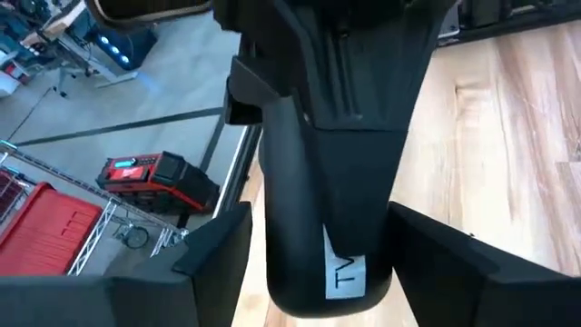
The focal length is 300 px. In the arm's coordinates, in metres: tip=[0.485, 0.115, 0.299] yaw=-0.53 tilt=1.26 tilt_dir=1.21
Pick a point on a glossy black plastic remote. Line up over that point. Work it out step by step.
Glossy black plastic remote: at (296, 234)
Going straight down, the gripper lands at: (320, 216)
Gap right in the image ≈ -0.002 m
Gap up in the image ≈ -0.018 m
Image right, in the arm's axes = (cos(yaw), sin(yaw)) = (cos(-0.53), sin(-0.53)) = (0.863, -0.506)
Image up, in the arm's axes = (-sin(yaw), cos(yaw)) = (0.506, 0.863)
Move = gap right * image right + gap up * image up = -0.002 * (0.863, -0.506) + (-0.018) * (0.506, 0.863) = (-0.011, -0.015) m
Target = tip + move = (0.485, 0.115) + (-0.011, -0.015) = (0.474, 0.100) m
Length of the move = sqrt((-0.011)^2 + (-0.015)^2) = 0.019 m
Lined up to begin with (within 0.02 m)? 0.019 < 0.02, so yes
